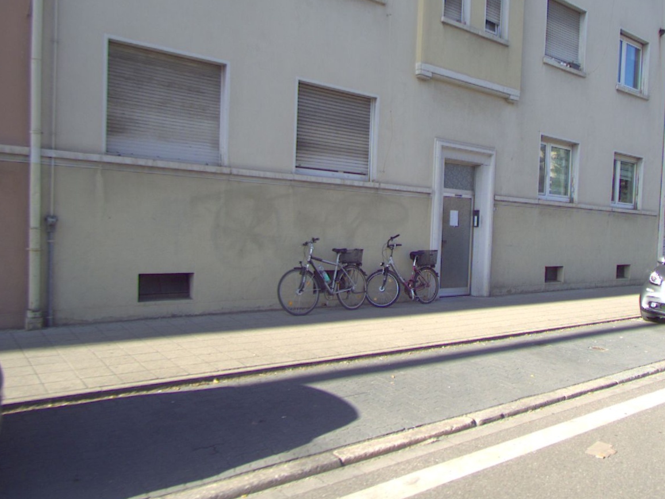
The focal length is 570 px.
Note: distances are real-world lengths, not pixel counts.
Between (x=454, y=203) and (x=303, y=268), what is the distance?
4970mm

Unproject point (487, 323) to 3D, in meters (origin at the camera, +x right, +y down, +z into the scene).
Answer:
(2.34, 1.08, 8.51)

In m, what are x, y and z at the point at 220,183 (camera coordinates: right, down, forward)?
(-1.61, -0.92, 8.34)

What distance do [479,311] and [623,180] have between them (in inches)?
385

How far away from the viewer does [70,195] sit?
7.22 metres

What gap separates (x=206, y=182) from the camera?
8.23 m

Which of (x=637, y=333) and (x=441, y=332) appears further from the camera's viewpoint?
(x=637, y=333)

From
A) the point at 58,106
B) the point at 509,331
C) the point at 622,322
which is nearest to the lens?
the point at 58,106

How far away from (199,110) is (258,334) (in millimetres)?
3281

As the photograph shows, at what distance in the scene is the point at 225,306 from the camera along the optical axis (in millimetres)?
8478

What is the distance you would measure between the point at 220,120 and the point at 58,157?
7.41ft

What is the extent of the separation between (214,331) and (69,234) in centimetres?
214

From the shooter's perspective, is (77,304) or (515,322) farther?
(515,322)

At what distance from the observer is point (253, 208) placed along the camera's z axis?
868 centimetres

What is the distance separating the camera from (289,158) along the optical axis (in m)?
8.97

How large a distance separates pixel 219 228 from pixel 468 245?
5.82 meters

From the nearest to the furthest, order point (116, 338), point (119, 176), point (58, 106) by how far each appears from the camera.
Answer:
point (116, 338)
point (58, 106)
point (119, 176)

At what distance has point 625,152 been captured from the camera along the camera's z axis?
15.1 metres

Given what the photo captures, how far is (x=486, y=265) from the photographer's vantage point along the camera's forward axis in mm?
11791

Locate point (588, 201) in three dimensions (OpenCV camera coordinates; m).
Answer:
(6.35, -1.15, 13.81)

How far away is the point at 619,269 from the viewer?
1498 cm

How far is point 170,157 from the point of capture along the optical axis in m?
8.05

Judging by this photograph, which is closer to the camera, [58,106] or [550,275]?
[58,106]
